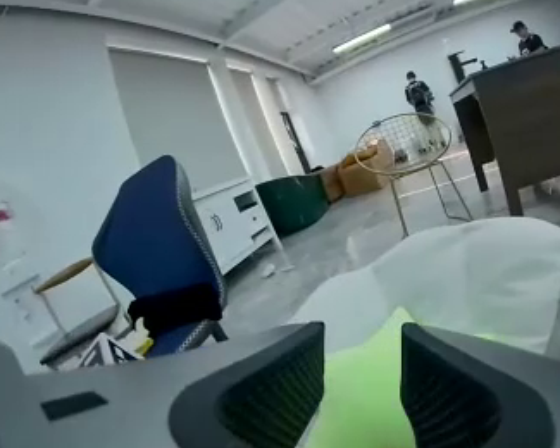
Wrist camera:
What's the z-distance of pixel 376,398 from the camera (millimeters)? 334 millimeters
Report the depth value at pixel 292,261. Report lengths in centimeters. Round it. 212 centimeters
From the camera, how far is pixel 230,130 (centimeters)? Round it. 345 centimeters
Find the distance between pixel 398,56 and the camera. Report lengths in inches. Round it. 153 inches
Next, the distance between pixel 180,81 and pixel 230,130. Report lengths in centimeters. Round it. 88 centimeters
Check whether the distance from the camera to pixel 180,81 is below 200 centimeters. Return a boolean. false
